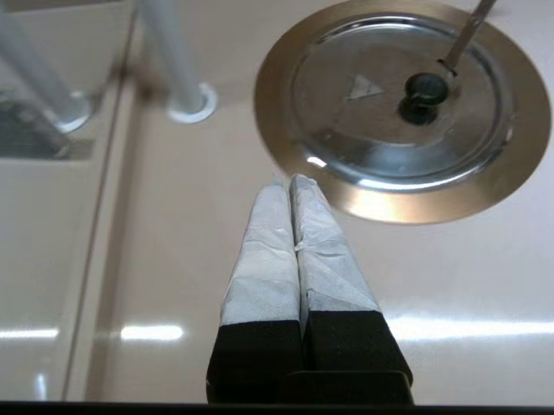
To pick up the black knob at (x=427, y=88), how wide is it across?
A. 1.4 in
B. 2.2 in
A
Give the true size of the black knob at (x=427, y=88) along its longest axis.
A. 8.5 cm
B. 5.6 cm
B
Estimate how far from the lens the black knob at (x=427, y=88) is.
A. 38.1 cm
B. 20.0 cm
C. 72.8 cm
A
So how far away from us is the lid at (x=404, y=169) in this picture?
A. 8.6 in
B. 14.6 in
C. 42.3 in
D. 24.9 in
B
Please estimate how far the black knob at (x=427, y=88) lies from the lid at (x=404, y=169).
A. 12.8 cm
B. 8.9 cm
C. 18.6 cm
B
